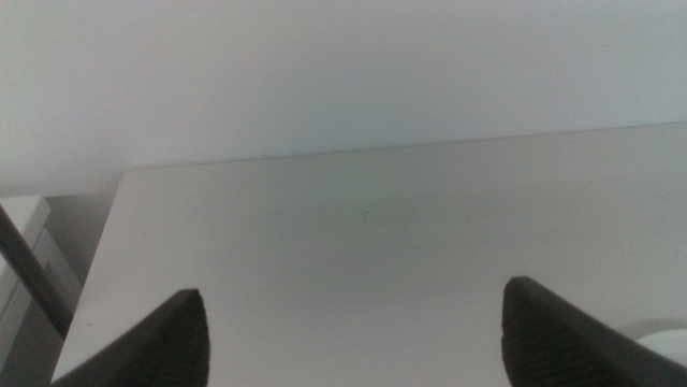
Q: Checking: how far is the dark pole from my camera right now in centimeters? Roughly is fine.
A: About 41 centimeters
